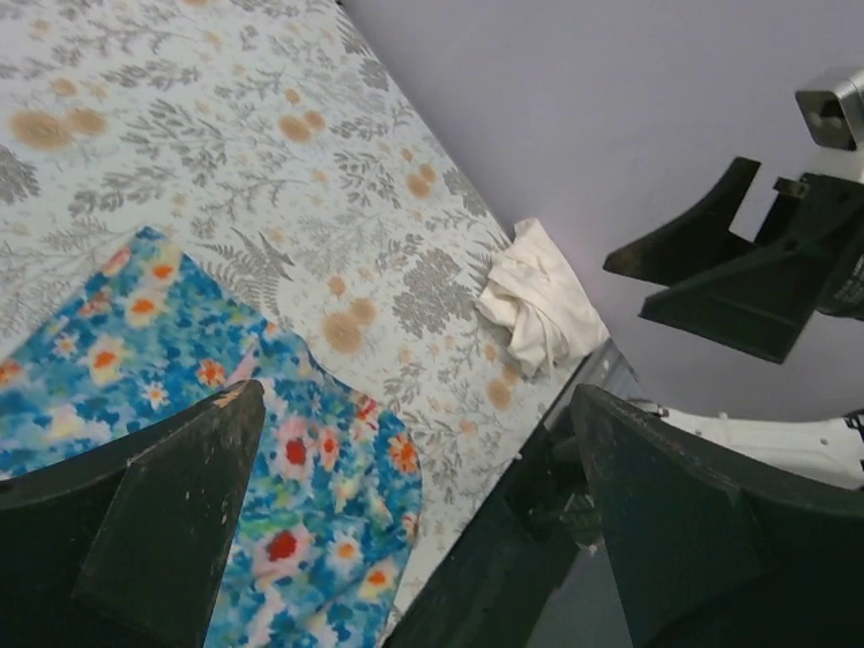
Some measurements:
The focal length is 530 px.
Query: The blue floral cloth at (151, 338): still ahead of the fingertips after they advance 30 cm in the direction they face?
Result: no
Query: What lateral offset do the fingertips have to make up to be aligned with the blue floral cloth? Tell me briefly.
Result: 21.4 cm to the left or so.
